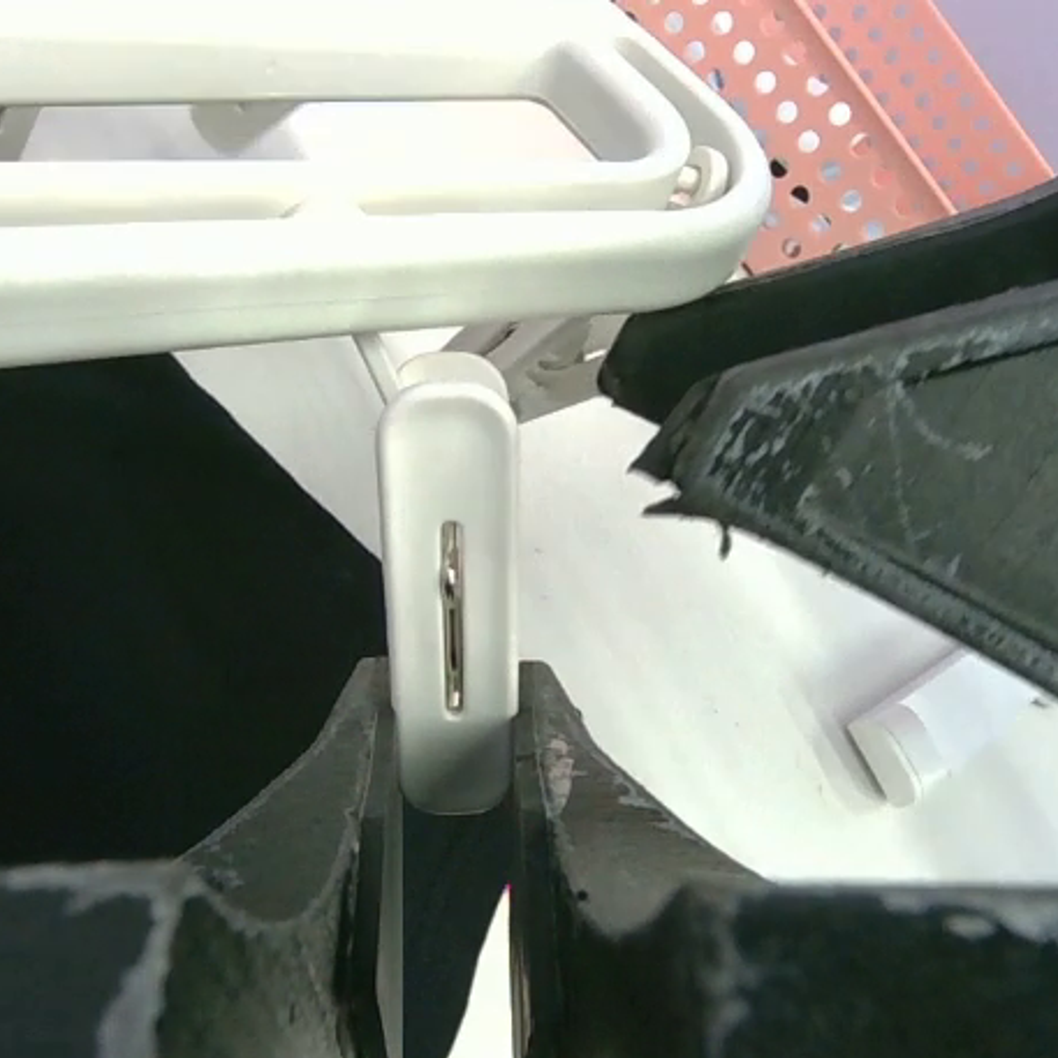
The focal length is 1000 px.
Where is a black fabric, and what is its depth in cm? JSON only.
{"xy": [8, 637], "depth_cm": 18.2}
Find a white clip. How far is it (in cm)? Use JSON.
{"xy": [450, 417], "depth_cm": 10.2}
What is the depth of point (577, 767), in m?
0.100
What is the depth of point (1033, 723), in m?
0.428
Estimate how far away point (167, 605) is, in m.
0.204
